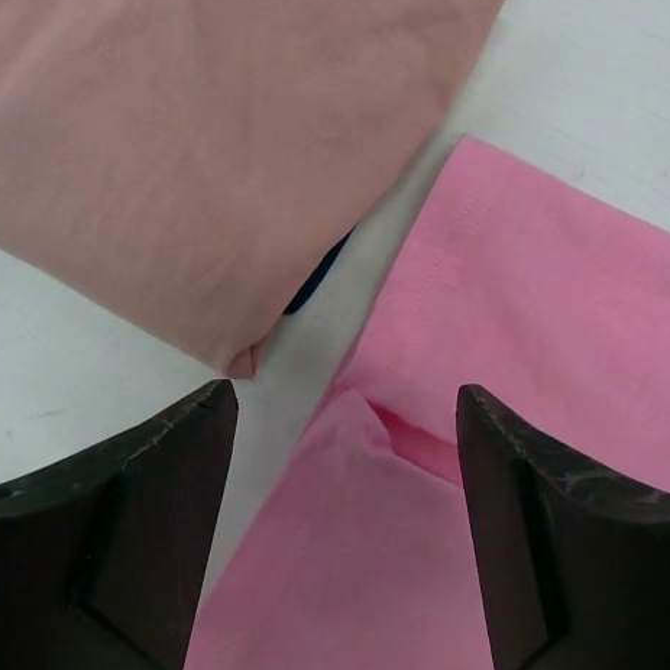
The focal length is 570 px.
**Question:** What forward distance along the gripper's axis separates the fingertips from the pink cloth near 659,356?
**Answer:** 4.1 cm.

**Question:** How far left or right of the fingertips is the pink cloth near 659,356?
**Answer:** Right by 11.2 cm.

